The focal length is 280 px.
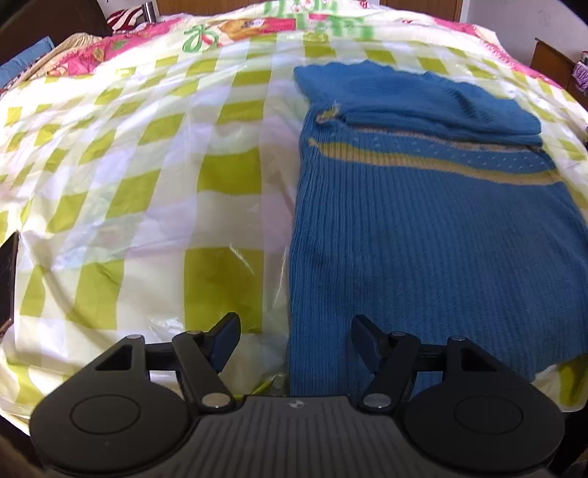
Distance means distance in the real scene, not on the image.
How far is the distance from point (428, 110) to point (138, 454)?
362mm

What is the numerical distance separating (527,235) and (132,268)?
0.328 meters

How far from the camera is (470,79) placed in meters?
0.363

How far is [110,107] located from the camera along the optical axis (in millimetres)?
367

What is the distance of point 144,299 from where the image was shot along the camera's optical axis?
0.166 m

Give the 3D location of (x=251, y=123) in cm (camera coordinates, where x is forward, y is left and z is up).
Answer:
(26.4, 4.7, 14.0)

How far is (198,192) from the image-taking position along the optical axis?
212 millimetres

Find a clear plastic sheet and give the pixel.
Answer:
(146, 228)

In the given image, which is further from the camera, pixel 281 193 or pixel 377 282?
pixel 281 193

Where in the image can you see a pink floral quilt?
(121,51)

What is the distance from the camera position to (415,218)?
0.605ft

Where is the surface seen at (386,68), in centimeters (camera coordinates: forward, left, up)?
(34.4, -14.4, 29.8)

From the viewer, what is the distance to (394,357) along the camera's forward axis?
82mm

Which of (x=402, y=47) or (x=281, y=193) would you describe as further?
(x=402, y=47)

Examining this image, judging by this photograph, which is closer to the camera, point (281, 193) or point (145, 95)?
point (281, 193)

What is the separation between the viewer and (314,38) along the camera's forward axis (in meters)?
0.439

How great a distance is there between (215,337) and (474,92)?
19.77 inches

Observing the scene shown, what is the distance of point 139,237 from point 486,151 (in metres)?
0.377

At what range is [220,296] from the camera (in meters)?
0.167
